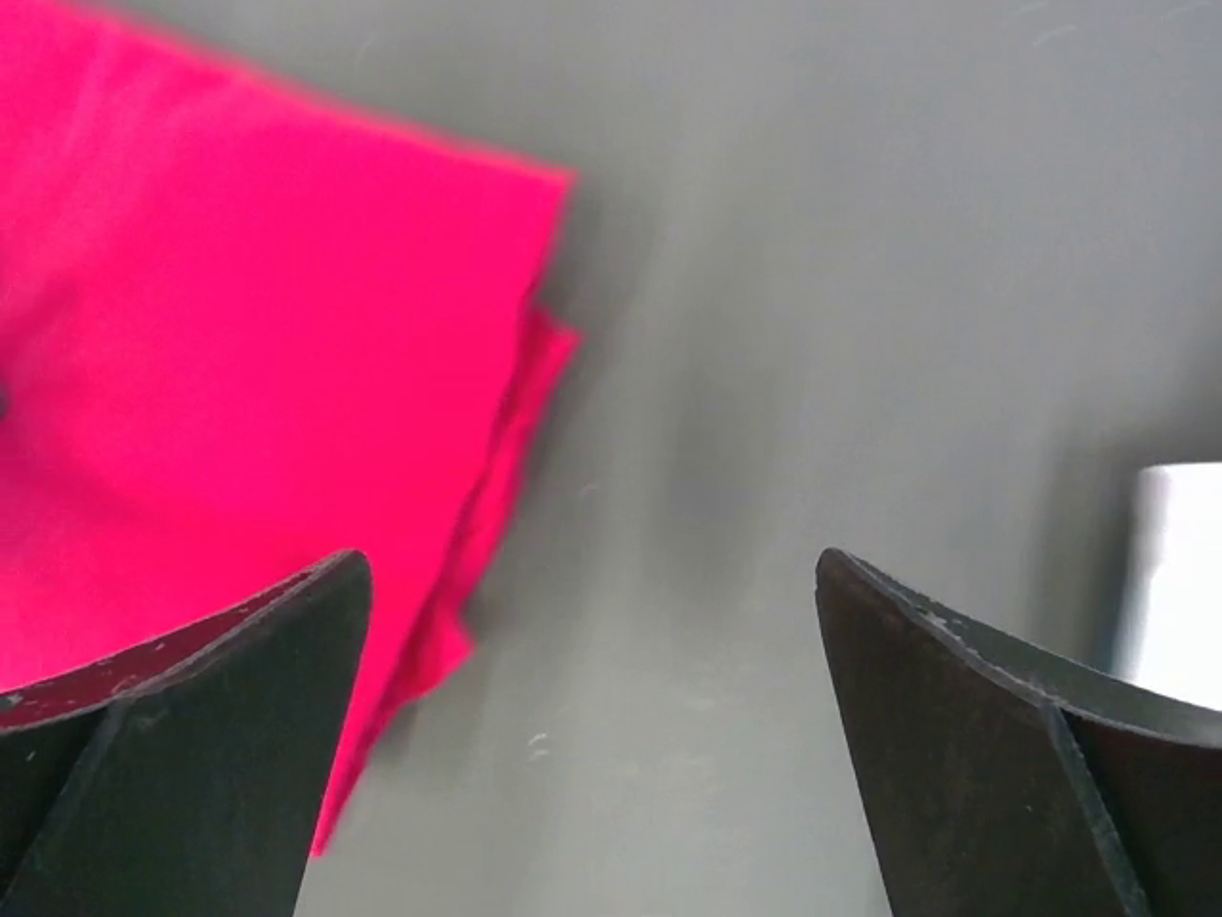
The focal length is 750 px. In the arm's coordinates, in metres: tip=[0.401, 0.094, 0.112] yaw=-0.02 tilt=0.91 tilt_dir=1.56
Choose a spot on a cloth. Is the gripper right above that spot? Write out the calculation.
Cloth: at (281, 358)
Going straight down, the gripper lands at: (598, 537)
Error right in the image ≈ -0.094 m
Error up in the image ≈ 0.054 m
Image right, in the arm's axes = (cos(yaw), sin(yaw)) = (cos(-0.02), sin(-0.02)) = (1.000, -0.020)
Image up, in the arm's axes = (-sin(yaw), cos(yaw)) = (0.020, 1.000)
Move = error right · image right + error up · image up = -0.094 · (1.000, -0.020) + 0.054 · (0.020, 1.000) = (-0.093, 0.056) m
Target = tip + move = (0.401, 0.094) + (-0.093, 0.056) = (0.308, 0.150) m
Distance to move = √((-0.093)² + 0.056²) = 0.109 m
Lined up (within 0.02 m)? 0.109 ≥ 0.02, so no
